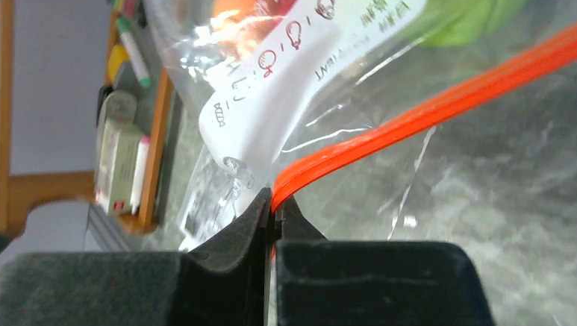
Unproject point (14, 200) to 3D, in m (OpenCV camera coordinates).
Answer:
(-0.331, 0.045, 0.388)

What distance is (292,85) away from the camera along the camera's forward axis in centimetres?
13.7

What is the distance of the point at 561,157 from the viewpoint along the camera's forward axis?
6.21 inches

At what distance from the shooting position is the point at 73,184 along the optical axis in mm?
459

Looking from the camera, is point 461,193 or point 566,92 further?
point 461,193

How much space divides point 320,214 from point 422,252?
22.6cm

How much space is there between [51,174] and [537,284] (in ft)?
1.846

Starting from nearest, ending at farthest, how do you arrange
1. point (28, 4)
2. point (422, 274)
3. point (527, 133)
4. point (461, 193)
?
1. point (422, 274)
2. point (527, 133)
3. point (461, 193)
4. point (28, 4)

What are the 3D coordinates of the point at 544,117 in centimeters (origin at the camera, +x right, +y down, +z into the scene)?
(13.0, -2.3, 16.1)

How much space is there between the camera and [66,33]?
0.464 metres

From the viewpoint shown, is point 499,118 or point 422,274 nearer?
point 422,274

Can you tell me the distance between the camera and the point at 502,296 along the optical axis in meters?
0.178

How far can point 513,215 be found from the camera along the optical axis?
173mm

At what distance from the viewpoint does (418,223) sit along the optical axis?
0.677 ft

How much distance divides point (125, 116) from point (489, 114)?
0.409 meters

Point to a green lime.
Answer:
(482, 1)

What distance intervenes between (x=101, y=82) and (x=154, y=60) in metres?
0.175

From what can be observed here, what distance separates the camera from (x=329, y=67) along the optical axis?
135 mm
